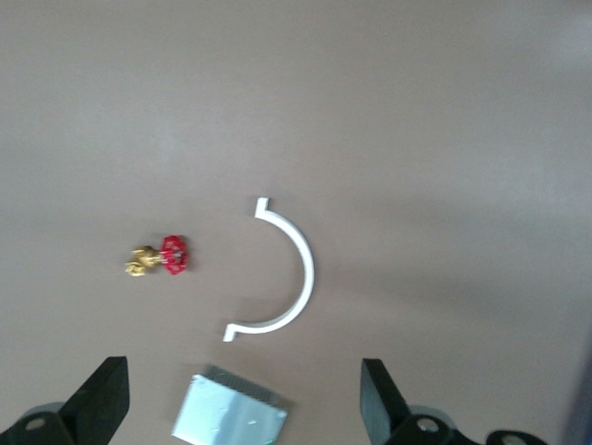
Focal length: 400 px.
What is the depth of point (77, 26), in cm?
51.3
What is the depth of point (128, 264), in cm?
51.2
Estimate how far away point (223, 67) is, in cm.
50.0
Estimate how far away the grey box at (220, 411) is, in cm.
53.2
